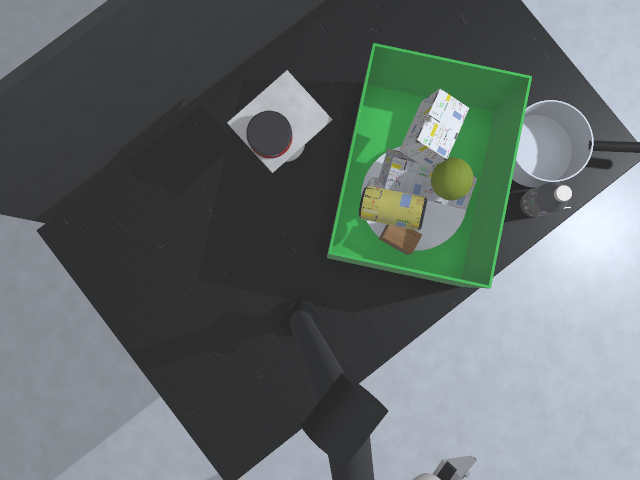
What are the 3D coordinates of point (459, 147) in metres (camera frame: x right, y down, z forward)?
(0.307, -0.204, 1.308)

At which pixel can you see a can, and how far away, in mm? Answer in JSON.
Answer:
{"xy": [392, 208], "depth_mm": 1113}

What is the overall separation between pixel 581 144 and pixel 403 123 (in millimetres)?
379

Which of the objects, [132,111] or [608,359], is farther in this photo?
[608,359]

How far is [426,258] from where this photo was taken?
1.29 meters

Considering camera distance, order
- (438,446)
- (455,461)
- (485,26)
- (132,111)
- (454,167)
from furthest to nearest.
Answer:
(438,446) → (485,26) → (132,111) → (454,167) → (455,461)

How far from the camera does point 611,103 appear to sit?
6.544 feet

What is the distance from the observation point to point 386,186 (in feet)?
3.79

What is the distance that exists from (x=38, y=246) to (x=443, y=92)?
1472mm

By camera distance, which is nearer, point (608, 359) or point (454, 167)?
point (454, 167)

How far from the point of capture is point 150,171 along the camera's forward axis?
1306 millimetres

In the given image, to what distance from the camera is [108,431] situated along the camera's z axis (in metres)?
1.92

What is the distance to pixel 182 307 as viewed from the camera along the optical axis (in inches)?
50.68

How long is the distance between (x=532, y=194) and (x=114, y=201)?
0.89 metres

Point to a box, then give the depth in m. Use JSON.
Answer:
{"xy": [434, 129], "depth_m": 1.077}

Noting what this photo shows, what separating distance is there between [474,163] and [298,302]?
0.50 metres

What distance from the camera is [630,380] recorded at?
193.5 cm

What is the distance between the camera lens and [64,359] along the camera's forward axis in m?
1.93

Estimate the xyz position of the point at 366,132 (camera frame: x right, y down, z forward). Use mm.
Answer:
(103, -237, 1310)
